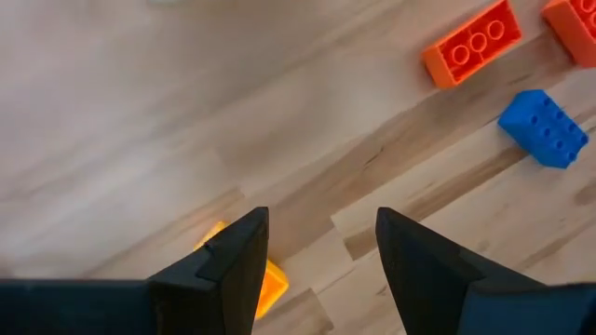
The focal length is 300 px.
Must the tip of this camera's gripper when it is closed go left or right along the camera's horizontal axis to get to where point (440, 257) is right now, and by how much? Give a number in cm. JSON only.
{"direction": "right", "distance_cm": 2.2}

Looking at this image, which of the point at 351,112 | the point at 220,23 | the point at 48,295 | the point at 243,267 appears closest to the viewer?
the point at 48,295

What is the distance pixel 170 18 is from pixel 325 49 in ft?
0.341

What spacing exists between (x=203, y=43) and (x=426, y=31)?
16.1 cm

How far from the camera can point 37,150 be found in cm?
19.1

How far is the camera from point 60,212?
19.9 centimetres

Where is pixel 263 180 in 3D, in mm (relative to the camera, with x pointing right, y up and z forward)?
(-27, -8, 220)

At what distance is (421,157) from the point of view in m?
0.239

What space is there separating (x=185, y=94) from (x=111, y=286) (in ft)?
0.609

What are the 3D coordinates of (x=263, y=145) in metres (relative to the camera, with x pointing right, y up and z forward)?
(-0.026, 0.018, 0.216)

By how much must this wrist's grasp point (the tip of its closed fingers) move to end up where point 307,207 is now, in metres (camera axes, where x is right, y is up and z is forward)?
(-0.004, -0.009, 0.119)

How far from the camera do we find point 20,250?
198mm

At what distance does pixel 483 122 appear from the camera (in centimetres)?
24.4

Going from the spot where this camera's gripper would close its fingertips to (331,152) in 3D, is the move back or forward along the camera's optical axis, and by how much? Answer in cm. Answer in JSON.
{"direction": "forward", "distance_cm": 11.6}

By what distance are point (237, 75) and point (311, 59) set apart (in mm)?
53

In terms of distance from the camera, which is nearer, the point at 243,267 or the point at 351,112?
the point at 243,267

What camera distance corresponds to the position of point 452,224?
253 mm

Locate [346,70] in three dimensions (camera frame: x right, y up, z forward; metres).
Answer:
(0.034, 0.073, 0.218)

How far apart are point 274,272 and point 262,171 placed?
0.072 m

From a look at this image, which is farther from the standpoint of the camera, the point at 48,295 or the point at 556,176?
the point at 556,176

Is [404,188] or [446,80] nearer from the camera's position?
[446,80]

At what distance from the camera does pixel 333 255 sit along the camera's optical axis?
0.239 metres

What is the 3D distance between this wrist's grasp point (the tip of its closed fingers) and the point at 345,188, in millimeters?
125

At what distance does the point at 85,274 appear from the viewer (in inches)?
8.18

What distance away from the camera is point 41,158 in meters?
0.192

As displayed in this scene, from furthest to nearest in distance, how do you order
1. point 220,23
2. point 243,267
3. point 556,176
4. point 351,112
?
point 556,176
point 351,112
point 220,23
point 243,267

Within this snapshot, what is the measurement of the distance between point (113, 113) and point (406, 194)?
22.0 centimetres
